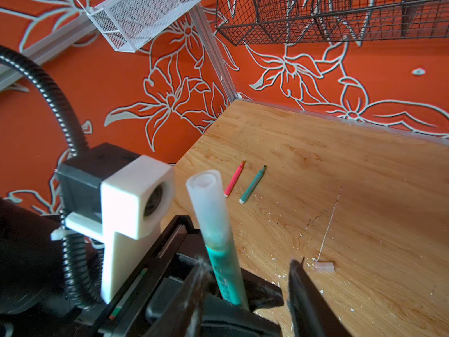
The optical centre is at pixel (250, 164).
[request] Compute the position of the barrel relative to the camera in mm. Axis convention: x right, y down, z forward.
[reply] -12, 58, 105
